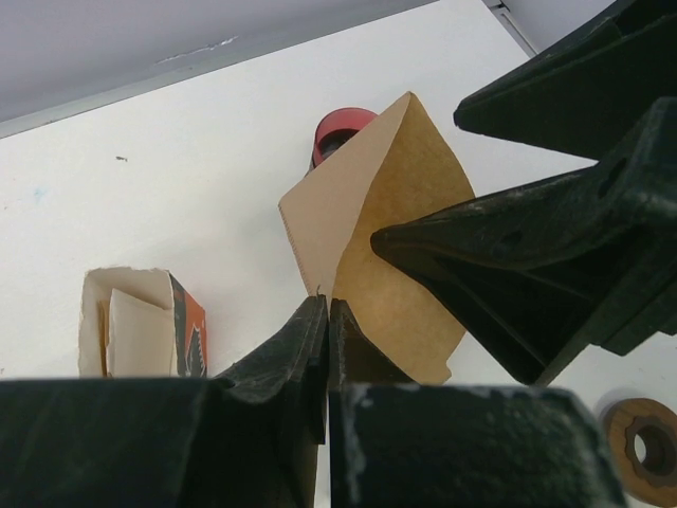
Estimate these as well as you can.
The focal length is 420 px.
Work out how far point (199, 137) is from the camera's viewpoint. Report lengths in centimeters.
46.4 cm
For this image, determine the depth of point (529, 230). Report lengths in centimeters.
9.5 cm
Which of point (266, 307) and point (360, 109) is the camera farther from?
point (266, 307)
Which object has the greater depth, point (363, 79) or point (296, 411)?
point (363, 79)
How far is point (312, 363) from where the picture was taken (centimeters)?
8.9 cm
